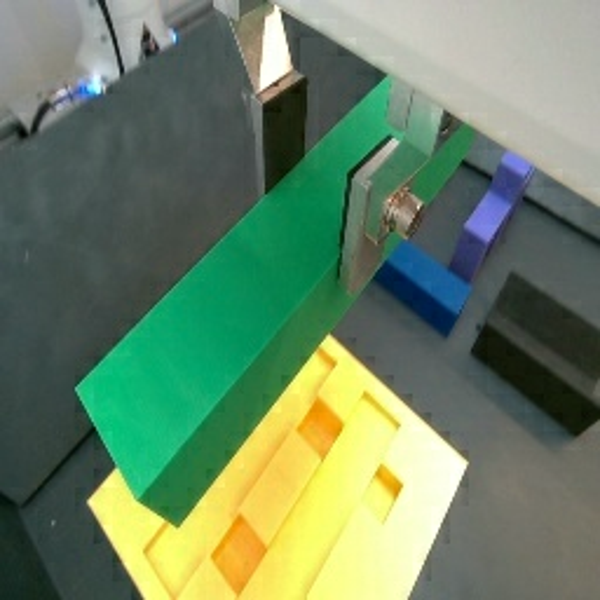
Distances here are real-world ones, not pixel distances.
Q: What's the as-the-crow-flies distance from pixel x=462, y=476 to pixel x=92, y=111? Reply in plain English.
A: Approximately 18.4 in.
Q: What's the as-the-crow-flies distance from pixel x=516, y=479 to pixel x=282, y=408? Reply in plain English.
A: Approximately 9.4 in.
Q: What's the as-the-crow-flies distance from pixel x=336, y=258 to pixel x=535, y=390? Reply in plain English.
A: Approximately 13.7 in.
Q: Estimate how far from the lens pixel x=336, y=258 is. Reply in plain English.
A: It's 5.7 in away.
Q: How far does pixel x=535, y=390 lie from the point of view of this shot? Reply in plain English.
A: Roughly 15.1 in from the viewpoint.
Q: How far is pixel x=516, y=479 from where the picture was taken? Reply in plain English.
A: The depth is 14.2 in.
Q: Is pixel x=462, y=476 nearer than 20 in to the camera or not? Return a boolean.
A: True
